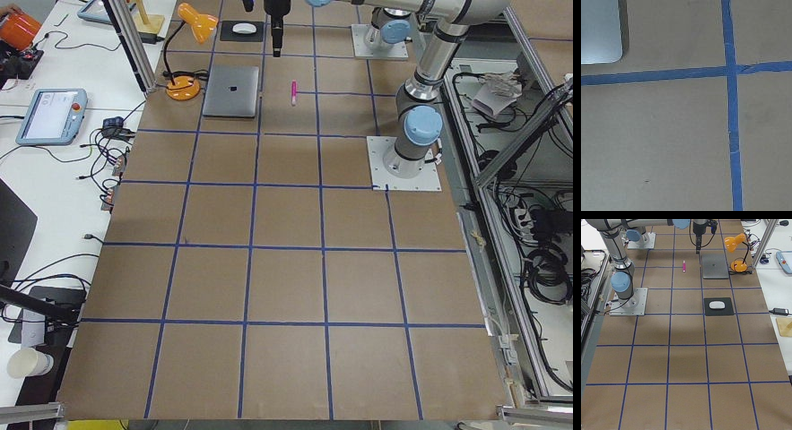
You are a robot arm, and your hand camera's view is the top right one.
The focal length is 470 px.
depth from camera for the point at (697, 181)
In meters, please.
0.484 meters
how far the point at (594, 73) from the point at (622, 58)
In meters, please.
0.032 meters
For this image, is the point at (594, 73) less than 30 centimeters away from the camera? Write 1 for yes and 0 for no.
0
